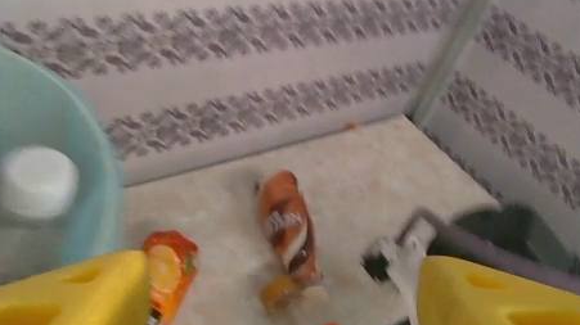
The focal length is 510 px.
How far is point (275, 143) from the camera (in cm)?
78.7
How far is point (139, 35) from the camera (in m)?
0.521
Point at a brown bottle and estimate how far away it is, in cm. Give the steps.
Position in the image: (286, 224)
Opposite edges: (271, 177), (307, 285)
Apparent span = sqrt((307 - 271)^2 + (285 - 177)^2) = 114 px
Actual span ≈ 13.4 cm
Depth = focal length * actual span / apparent span = 510 * 13.4 / 114 = 59.9 cm
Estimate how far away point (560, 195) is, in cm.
78.8
